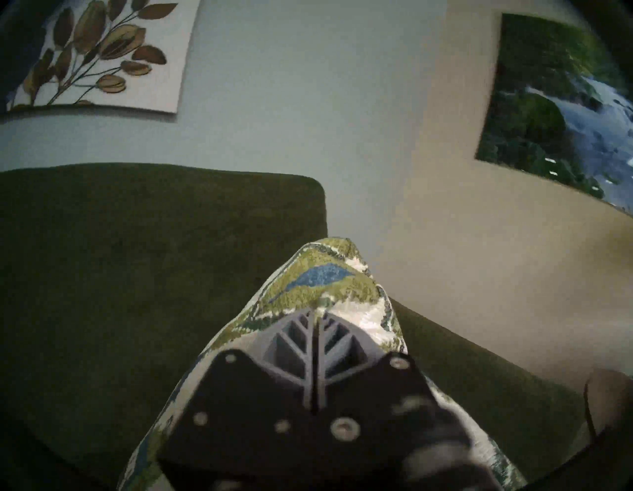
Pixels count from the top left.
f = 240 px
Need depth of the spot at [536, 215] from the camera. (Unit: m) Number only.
0.911

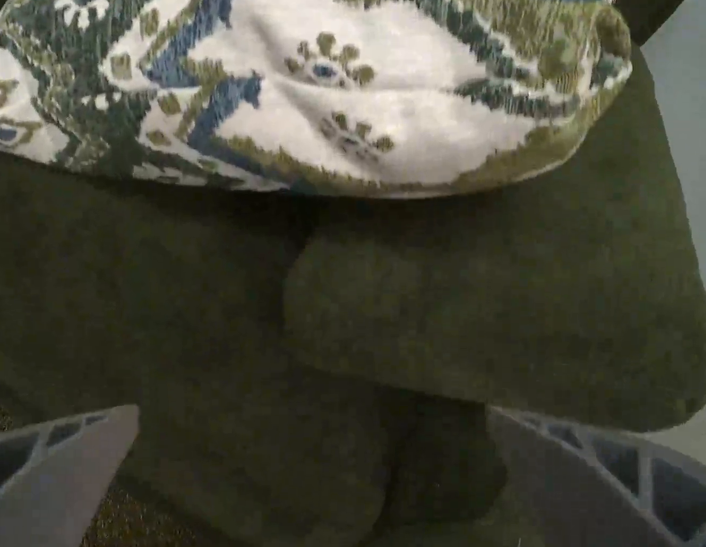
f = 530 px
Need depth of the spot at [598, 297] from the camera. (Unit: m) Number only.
0.304

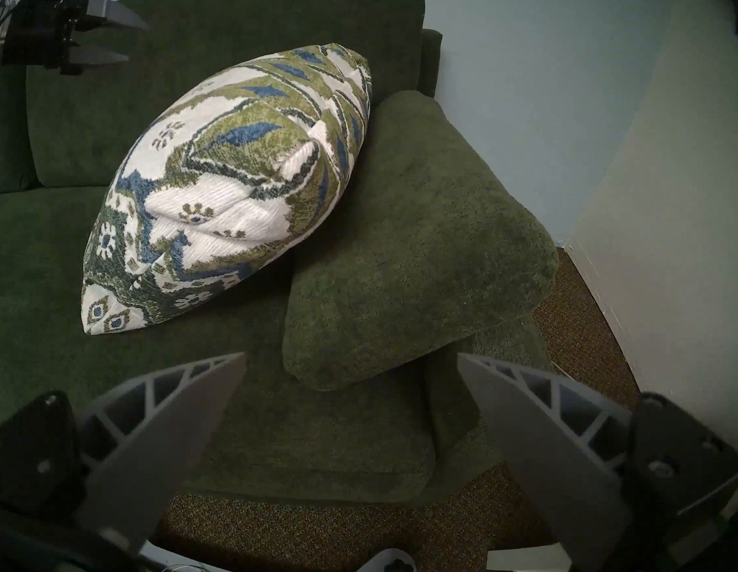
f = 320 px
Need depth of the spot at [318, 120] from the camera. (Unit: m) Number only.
0.254

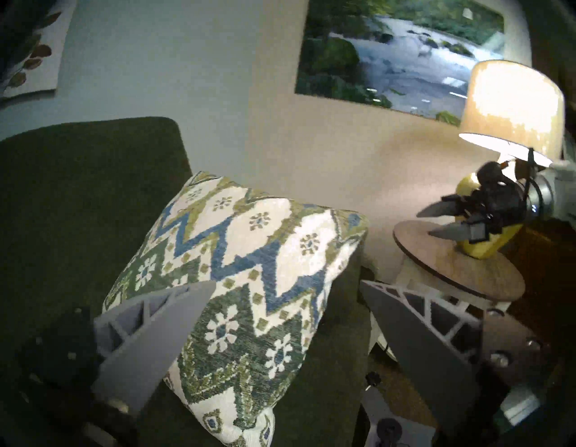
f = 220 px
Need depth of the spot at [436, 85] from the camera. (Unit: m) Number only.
1.044

